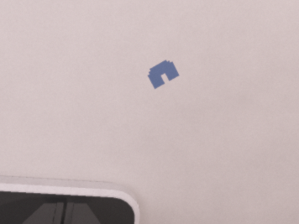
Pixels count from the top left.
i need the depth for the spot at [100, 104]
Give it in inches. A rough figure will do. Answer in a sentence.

In camera coordinates, the spot at [100, 104] has a depth of 4 in.

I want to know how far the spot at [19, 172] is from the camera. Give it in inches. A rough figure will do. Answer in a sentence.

The spot at [19, 172] is at a depth of 5 in.

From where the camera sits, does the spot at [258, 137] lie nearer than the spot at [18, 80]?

No

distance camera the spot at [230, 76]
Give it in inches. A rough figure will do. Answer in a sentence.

The picture puts the spot at [230, 76] at a depth of 5 in.

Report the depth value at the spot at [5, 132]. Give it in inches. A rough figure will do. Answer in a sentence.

The spot at [5, 132] appears at a camera distance of 4 in.

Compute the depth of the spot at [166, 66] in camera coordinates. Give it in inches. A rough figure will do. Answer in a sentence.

The spot at [166, 66] appears at a camera distance of 4 in.

